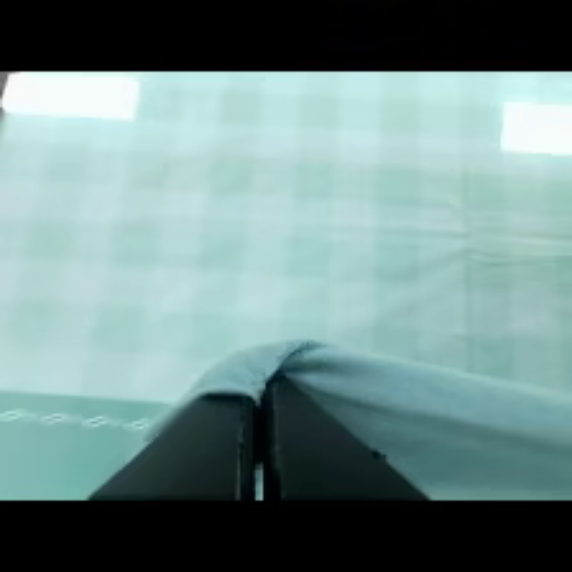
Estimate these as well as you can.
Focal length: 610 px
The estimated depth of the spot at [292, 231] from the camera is 55.6 cm.
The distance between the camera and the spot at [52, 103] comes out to 60.2 cm.
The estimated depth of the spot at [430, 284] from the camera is 53.5 cm.
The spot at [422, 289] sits 53.3 cm from the camera.
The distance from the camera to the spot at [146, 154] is 58.3 cm.
